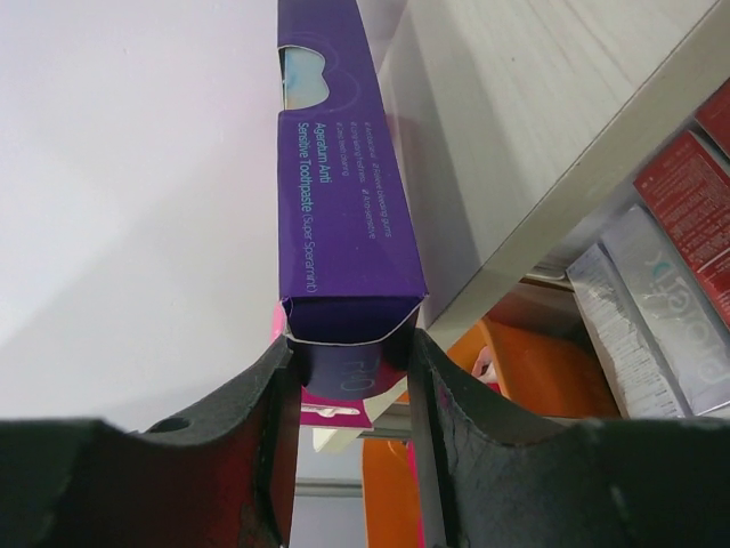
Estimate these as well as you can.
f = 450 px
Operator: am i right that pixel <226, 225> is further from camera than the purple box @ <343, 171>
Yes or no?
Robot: Yes
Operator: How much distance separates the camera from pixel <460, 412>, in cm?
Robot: It's 8 cm away.
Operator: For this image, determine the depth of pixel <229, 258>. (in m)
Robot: Its depth is about 0.43 m.
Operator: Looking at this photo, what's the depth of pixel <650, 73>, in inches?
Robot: The depth is 3 in.
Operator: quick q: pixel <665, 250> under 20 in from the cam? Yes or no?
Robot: Yes
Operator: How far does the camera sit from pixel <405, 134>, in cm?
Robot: Somewhere near 22 cm.
